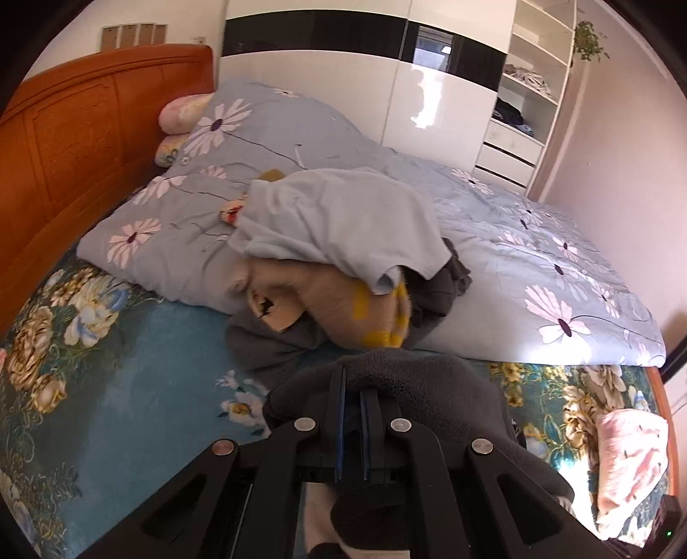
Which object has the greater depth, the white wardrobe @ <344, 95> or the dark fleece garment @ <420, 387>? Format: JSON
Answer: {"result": "white wardrobe"}
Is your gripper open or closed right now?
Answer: Nearly closed
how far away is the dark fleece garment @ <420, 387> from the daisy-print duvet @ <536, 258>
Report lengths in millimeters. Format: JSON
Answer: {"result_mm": 675}
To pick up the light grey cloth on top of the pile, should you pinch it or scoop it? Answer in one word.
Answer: Pinch
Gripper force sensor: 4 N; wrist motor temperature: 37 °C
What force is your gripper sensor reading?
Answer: My gripper force sensor reads 4 N.
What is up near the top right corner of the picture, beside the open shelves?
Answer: A green leafy plant
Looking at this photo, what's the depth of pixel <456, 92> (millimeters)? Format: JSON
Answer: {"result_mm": 998}
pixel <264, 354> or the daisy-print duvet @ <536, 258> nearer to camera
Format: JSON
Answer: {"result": "pixel <264, 354>"}
